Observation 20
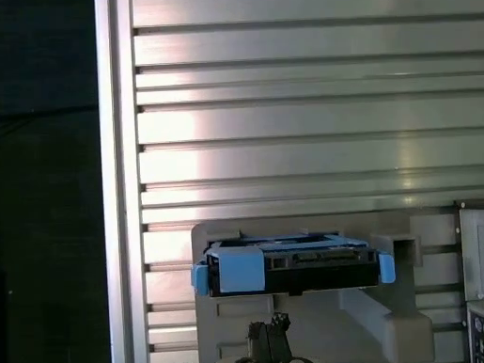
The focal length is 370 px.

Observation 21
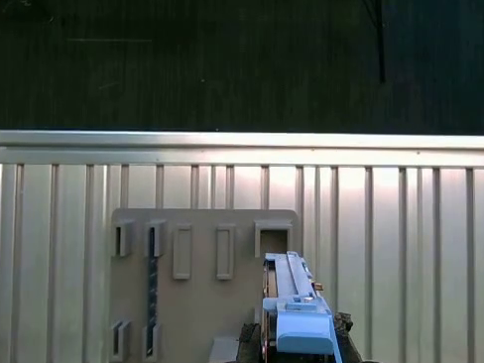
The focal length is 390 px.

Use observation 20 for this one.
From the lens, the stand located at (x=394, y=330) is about 0.226 m away.
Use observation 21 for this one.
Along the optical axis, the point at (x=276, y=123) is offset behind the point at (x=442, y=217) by 0.817 m.
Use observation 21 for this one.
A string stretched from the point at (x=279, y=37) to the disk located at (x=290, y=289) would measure 1.194 m.
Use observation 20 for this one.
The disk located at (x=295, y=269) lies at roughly 0.218 m from the camera.
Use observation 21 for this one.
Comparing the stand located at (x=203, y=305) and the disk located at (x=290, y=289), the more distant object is the stand.
